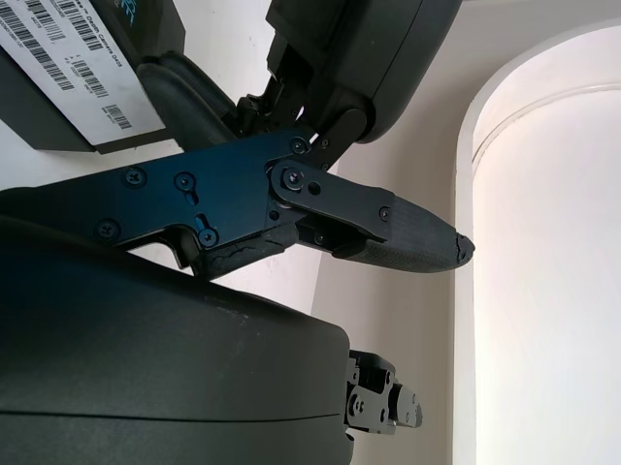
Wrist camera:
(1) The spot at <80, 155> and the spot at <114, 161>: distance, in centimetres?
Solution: 2.9
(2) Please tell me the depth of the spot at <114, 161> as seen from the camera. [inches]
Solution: 10.3
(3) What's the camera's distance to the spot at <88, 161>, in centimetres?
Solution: 24.0
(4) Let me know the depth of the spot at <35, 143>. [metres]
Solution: 0.202
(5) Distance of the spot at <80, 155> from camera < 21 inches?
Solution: Yes.
